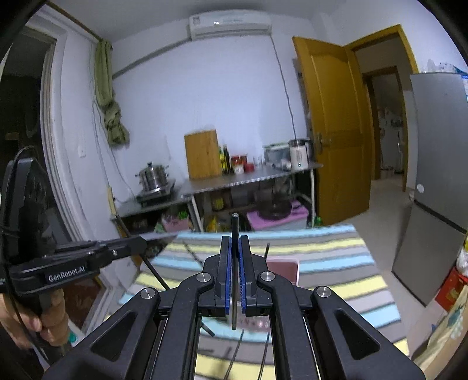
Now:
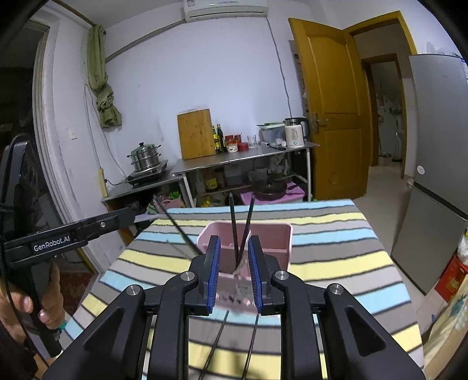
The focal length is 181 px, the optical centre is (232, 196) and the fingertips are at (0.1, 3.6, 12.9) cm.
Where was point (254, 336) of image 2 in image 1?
[266, 352]
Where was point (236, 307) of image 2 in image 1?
[250, 328]
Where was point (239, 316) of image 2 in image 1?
[253, 335]
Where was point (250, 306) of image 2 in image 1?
[262, 327]
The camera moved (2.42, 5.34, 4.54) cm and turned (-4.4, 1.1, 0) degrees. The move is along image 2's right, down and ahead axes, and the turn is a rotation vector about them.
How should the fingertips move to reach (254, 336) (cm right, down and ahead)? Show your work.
In image 1: (266, 352)
Lens distortion: too large to triangulate
Depth ≈ 22.8 cm
Right of the camera ≈ 3.6 cm
Down from the camera ≈ 23.0 cm
From the fingertips = (right, down, depth) - fingertips = (3.6, 23.0, 22.8) - (0.1, 3.6, 12.9) = (3.5, 19.4, 9.9) cm
Between the fingers? no
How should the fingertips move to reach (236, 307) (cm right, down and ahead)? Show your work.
In image 1: (250, 328)
Lens distortion: too large to triangulate
Depth ≈ 28.0 cm
Right of the camera ≈ 0.7 cm
Down from the camera ≈ 20.1 cm
From the fingertips = (right, down, depth) - fingertips = (0.7, 20.1, 28.0) - (0.1, 3.6, 12.9) = (0.6, 16.5, 15.1) cm
Between the fingers? no
